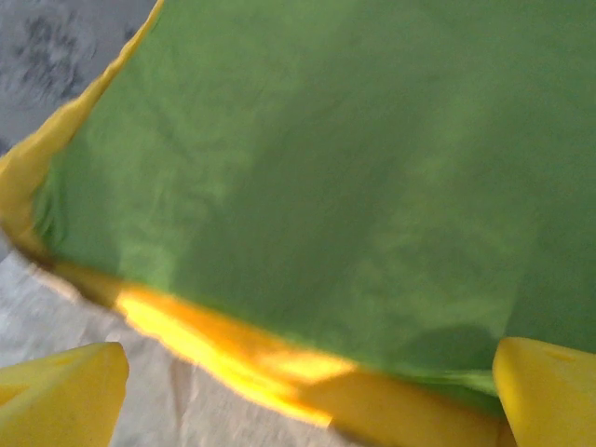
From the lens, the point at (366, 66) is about 15.1 centimetres away.
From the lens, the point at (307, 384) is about 10.4 centimetres away.
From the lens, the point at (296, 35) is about 16.7 centimetres away.
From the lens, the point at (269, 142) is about 13.7 centimetres away.
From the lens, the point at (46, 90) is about 22.5 centimetres away.
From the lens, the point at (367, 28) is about 16.4 centimetres away.
